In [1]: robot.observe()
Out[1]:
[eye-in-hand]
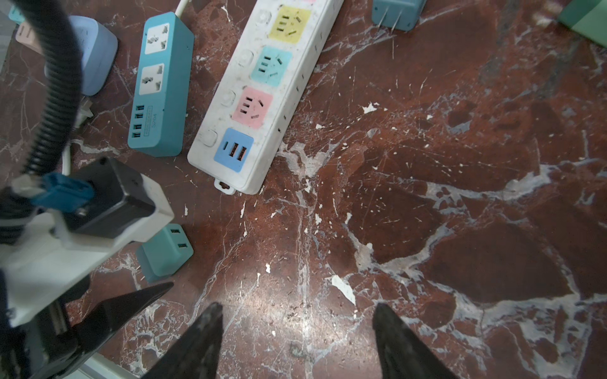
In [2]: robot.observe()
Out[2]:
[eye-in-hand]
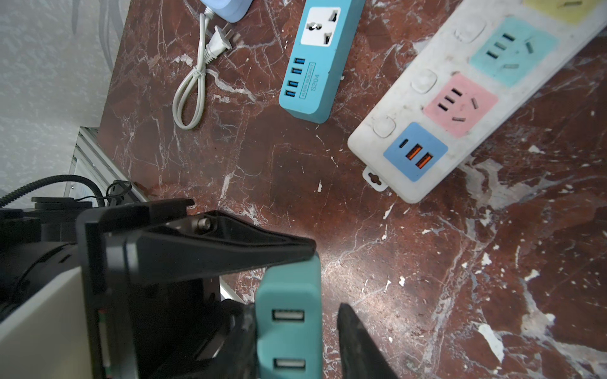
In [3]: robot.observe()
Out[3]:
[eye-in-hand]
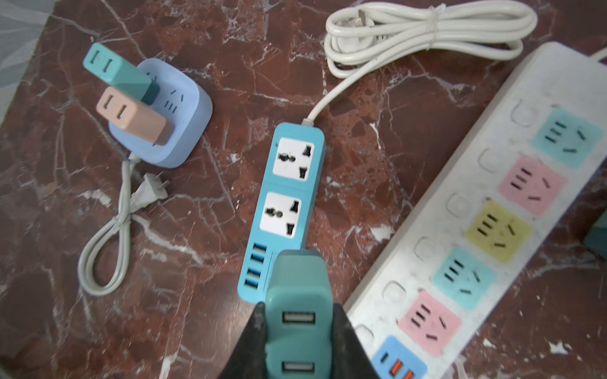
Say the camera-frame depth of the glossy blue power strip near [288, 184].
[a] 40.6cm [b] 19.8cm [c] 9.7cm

b

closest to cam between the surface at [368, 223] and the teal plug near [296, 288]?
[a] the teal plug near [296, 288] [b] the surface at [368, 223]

a

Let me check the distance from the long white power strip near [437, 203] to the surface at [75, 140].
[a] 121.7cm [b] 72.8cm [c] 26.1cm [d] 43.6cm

d

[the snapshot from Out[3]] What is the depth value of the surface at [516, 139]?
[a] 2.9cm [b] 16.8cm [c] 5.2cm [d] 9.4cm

b

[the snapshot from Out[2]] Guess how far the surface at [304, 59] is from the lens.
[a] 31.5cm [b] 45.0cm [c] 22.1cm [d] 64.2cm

c

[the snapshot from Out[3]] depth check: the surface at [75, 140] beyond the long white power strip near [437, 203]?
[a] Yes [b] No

a

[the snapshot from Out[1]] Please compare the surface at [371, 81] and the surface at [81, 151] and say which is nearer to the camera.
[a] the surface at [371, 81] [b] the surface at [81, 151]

a

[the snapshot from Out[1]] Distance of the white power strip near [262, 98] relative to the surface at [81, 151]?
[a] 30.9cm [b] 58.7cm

a

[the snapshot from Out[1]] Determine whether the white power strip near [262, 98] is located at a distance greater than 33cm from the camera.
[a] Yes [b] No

b

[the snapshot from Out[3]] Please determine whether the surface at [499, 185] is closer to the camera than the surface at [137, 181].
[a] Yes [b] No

a

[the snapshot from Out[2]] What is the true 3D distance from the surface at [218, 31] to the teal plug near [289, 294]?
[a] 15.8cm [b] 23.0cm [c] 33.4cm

c

